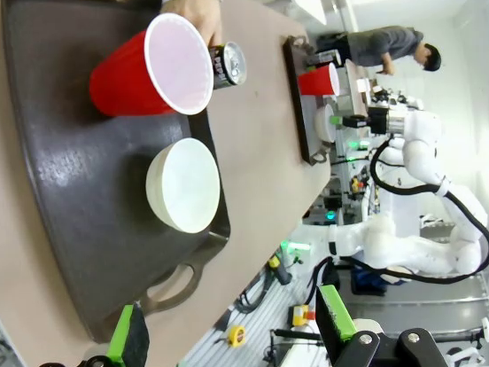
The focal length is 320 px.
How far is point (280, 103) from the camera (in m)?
0.797
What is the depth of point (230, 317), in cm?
80.1
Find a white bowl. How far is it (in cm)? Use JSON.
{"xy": [186, 184], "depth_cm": 38.0}
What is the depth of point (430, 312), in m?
2.931
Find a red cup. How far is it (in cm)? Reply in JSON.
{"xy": [138, 70], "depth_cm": 25.0}
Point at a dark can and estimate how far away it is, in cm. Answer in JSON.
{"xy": [228, 64], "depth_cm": 38.0}
